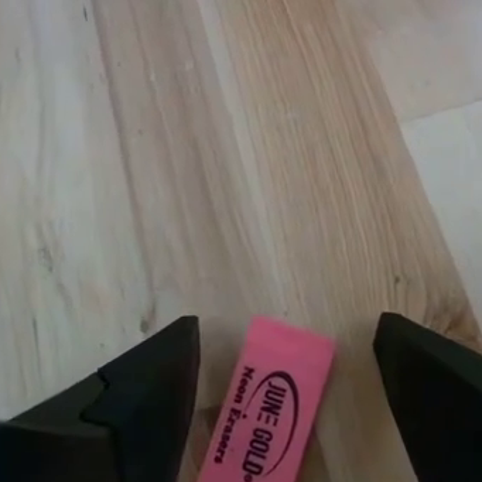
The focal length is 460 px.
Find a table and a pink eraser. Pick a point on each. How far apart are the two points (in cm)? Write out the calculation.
Table: pixel (50, 212), depth ≈ 11.5 cm
Pink eraser: pixel (265, 414), depth ≈ 9.7 cm
Difference across the image ≈ 7.0 cm
Depth difference = 11.5 − 9.7 = 1.8 cm
Distance = √(difference across the image² + depth difference²) = √(7.0² + 1.8²) = 7.2 cm
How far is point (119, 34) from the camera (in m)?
0.124
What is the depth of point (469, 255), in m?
0.102
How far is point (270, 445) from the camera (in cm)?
9.6
